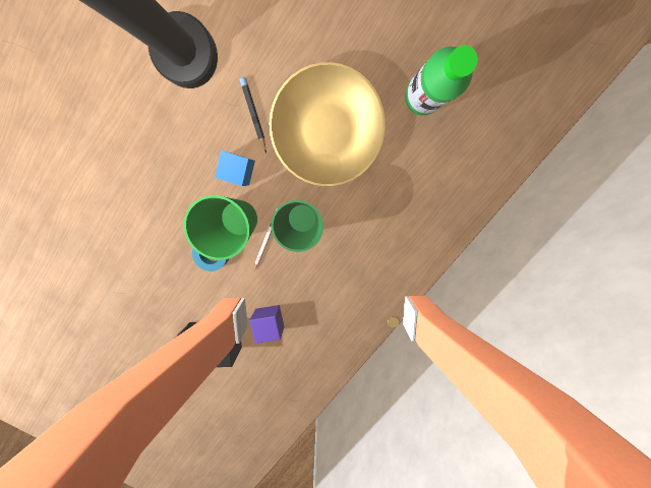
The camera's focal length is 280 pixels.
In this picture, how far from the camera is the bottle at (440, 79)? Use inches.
The bottle at (440, 79) has a depth from the camera of 12.5 inches.
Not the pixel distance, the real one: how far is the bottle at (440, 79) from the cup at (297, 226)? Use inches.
The cup at (297, 226) lies at a distance from the bottle at (440, 79) of about 10.8 inches.
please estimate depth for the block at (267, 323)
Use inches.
Looking through the camera, the block at (267, 323) is about 17.7 inches away.
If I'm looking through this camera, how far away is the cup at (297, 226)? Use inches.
The distance from the camera to the cup at (297, 226) is 17.9 inches.
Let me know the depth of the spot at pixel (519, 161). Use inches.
From the viewpoint of this photo, the spot at pixel (519, 161) is 17.0 inches away.
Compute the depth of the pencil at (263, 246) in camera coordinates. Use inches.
The z-distance from the camera to the pencil at (263, 246) is 18.1 inches.
